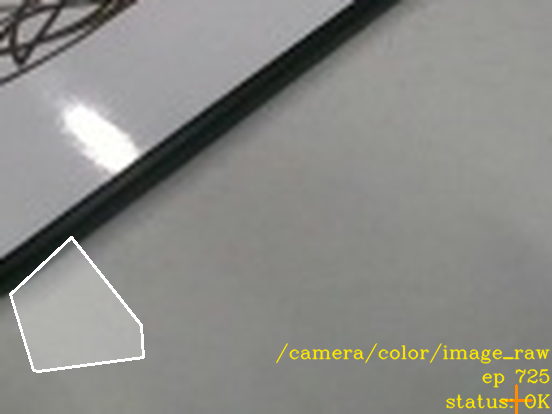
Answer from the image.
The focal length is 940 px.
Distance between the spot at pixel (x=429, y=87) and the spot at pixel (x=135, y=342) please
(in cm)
roughly 7.3 cm
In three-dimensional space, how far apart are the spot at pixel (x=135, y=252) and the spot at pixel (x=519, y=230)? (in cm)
roughly 6.2 cm
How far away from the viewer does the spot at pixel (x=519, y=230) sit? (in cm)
roughly 16.1 cm
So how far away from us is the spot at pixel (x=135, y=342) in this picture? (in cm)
roughly 14.6 cm
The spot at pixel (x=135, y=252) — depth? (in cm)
roughly 15.5 cm
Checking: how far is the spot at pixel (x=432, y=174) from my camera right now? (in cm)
roughly 16.7 cm
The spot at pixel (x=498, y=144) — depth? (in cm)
roughly 17.1 cm
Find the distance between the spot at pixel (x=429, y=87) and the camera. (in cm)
roughly 17.8 cm
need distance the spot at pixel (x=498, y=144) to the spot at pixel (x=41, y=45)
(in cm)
roughly 8.6 cm
